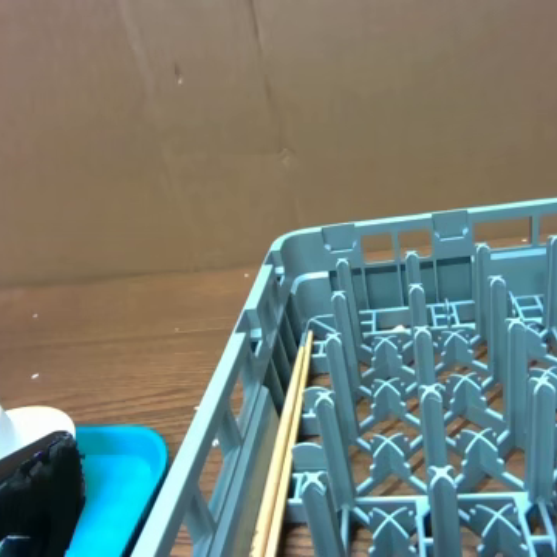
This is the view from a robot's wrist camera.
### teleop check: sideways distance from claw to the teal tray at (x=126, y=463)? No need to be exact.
left: 14 centimetres

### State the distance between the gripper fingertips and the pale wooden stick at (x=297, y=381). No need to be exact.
around 27 centimetres

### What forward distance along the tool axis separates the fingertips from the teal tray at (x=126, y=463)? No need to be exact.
around 20 centimetres

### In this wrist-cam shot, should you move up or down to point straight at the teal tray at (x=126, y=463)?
down

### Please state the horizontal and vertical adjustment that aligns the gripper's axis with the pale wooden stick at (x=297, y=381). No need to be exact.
left: 2 centimetres, then down: 15 centimetres

